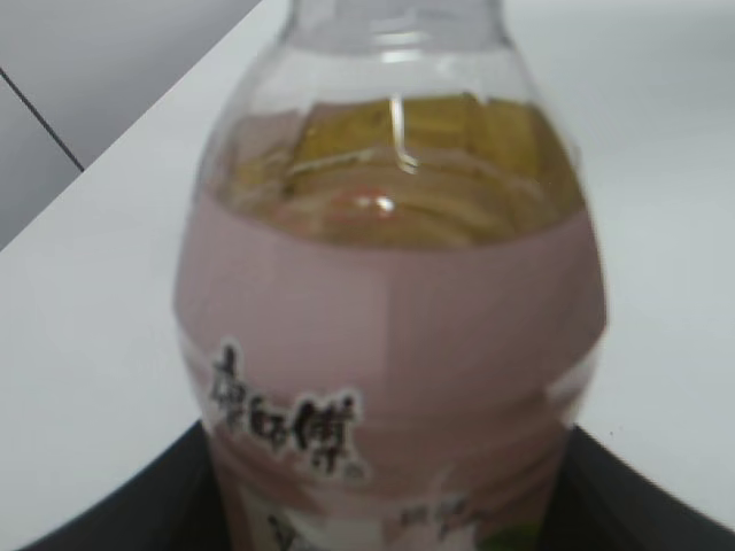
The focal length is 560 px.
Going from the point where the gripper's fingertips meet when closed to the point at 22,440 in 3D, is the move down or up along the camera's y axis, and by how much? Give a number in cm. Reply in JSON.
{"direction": "down", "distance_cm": 5.7}

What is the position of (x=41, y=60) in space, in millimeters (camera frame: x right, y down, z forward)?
(-256, -155, 448)

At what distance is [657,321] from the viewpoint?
0.780 ft

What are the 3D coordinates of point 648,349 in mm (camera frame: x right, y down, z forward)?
(114, 38, 231)

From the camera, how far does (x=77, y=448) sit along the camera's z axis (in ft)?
0.903

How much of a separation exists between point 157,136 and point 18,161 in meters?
0.114

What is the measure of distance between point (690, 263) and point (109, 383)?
0.288 metres

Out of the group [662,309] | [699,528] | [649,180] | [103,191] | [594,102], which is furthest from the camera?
[103,191]

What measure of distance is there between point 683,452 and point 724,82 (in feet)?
0.734

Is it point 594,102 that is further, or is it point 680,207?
point 594,102

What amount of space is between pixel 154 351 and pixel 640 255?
0.814ft

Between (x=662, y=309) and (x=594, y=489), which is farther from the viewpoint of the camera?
(x=662, y=309)

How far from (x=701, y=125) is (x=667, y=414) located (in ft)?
0.562

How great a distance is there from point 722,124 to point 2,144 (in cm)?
49.3

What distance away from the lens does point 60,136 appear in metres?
0.478

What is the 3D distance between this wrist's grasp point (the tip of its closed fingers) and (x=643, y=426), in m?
0.139

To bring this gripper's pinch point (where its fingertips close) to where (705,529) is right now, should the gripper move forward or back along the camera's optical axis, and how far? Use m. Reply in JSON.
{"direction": "back", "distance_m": 0.050}

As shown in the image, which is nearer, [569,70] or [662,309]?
[662,309]

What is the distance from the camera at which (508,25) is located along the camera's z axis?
417 millimetres

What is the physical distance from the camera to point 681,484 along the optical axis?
196 mm

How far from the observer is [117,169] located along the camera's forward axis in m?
0.437

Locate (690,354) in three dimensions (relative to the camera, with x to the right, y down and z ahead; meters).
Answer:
(0.128, 0.038, 0.225)

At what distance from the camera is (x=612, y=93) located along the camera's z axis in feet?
1.114

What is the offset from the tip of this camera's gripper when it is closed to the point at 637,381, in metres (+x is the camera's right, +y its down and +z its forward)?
(0.103, 0.014, 0.104)

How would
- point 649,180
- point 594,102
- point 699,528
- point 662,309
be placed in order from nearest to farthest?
point 699,528, point 662,309, point 649,180, point 594,102

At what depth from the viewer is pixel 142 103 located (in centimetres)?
52.6

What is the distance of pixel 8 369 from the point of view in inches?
12.80
